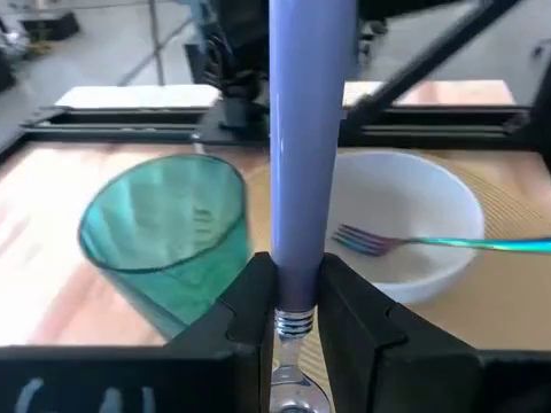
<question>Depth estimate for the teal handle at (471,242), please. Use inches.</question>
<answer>Around 10.5 in.</answer>
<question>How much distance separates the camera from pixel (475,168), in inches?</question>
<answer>Around 17.0 in.</answer>
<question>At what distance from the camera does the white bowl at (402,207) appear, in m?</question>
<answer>Around 0.345 m.</answer>
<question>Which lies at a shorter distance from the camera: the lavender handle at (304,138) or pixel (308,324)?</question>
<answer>The lavender handle at (304,138).</answer>
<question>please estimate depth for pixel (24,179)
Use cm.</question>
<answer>Around 52.5 cm.</answer>
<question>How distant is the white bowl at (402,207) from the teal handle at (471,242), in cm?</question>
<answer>Around 8.5 cm.</answer>
